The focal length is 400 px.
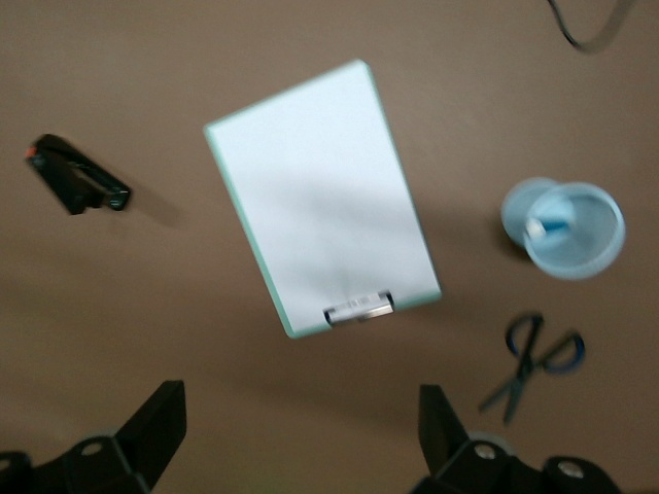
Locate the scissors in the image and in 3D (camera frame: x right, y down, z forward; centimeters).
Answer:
[526,366], at (25.7, 15.6, 52.3)

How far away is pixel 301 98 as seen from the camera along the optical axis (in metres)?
0.492

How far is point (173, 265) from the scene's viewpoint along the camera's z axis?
22.47 inches

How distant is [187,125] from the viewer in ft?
1.713

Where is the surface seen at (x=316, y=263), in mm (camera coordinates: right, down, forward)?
(-21, 20, 535)

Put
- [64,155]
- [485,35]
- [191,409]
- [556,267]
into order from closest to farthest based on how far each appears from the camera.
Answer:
[556,267] → [485,35] → [64,155] → [191,409]

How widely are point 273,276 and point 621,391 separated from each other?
1.581 feet

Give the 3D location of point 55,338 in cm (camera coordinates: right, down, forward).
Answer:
(-44.3, 14.3, 63.1)

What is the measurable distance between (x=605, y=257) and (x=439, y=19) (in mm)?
316

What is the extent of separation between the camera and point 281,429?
605 millimetres

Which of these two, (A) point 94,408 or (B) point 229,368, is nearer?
(B) point 229,368

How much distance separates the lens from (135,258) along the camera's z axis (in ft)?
1.896

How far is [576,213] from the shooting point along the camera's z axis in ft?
1.494

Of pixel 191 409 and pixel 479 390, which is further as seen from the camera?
pixel 191 409

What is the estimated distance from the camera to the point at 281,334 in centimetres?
57.0

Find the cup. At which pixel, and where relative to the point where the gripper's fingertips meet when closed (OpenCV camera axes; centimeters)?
(577, 248), offset (28.0, -6.0, 27.1)

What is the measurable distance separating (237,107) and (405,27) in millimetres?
225

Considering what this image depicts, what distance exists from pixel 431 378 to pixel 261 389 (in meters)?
0.251

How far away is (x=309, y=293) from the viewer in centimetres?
54.6
